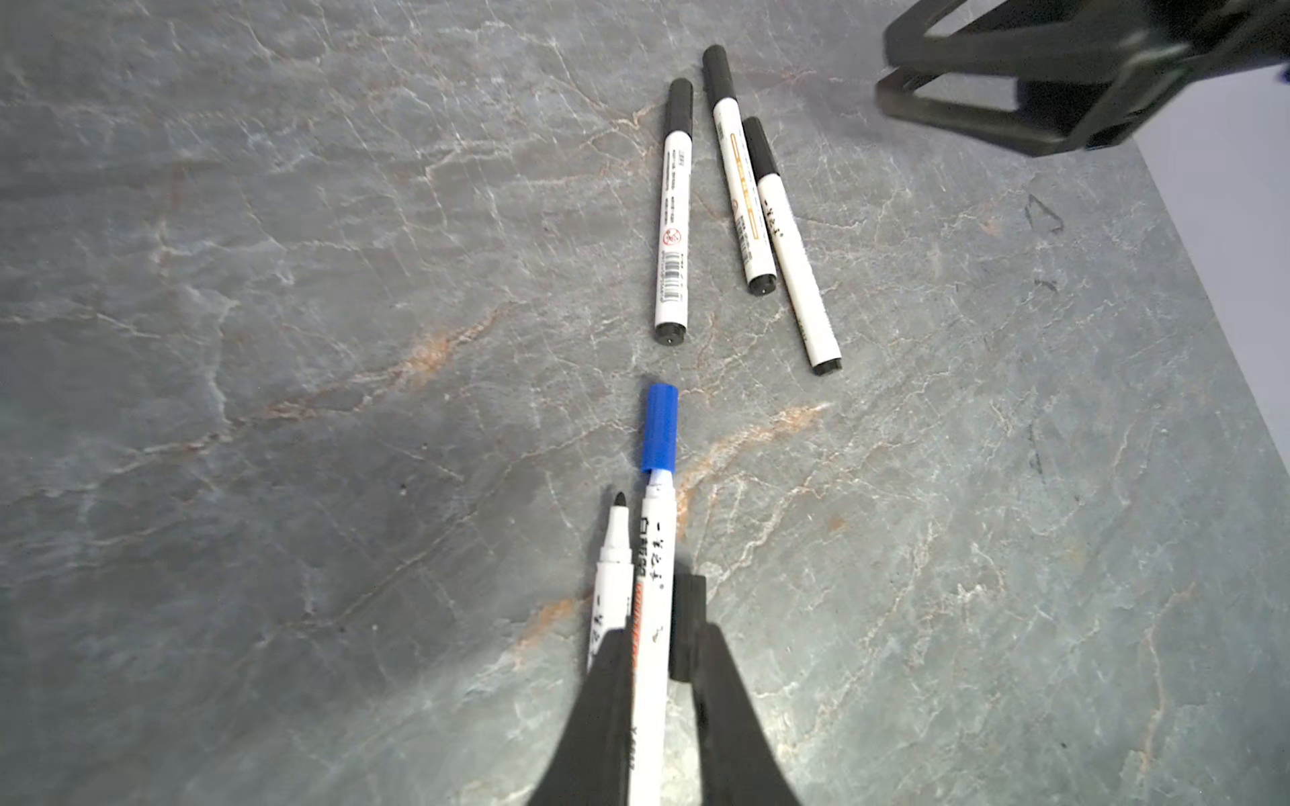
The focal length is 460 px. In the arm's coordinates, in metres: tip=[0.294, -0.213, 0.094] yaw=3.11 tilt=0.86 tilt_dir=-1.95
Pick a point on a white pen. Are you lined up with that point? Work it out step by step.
White pen: at (799, 278)
Where the gripper would land if it went straight down: (569, 618)
Error right in the image: about 0.106 m
Error up in the image: about 0.145 m
Image right, in the arm's axes = (cos(yaw), sin(yaw)) = (cos(3.11), sin(3.11)) = (-1.000, 0.032)
Image up, in the arm's axes = (-sin(yaw), cos(yaw)) = (-0.032, -1.000)
Move = error right * image right + error up * image up = 0.106 * (-1.000, 0.032) + 0.145 * (-0.032, -1.000) = (-0.111, -0.142) m
Target = tip + move = (0.294, -0.213) + (-0.111, -0.142) = (0.183, -0.355) m
Length of the move = sqrt((-0.111)^2 + (-0.142)^2) = 0.180 m
Lined up (within 0.02 m)? 0.180 >= 0.02, so no
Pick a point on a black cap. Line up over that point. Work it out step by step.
Black cap: at (719, 85)
Where the gripper would land if it went straight down: (569, 618)
Error right in the image: about 0.065 m
Error up in the image: about 0.247 m
Image right, in the arm's axes = (cos(yaw), sin(yaw)) = (cos(3.11), sin(3.11)) = (-1.000, 0.032)
Image up, in the arm's axes = (-sin(yaw), cos(yaw)) = (-0.032, -1.000)
Move = error right * image right + error up * image up = 0.065 * (-1.000, 0.032) + 0.247 * (-0.032, -1.000) = (-0.073, -0.245) m
Target = tip + move = (0.294, -0.213) + (-0.073, -0.245) = (0.221, -0.458) m
Length of the move = sqrt((-0.073)^2 + (-0.245)^2) = 0.256 m
Already lined up (within 0.02 m)? 0.256 >= 0.02, so no
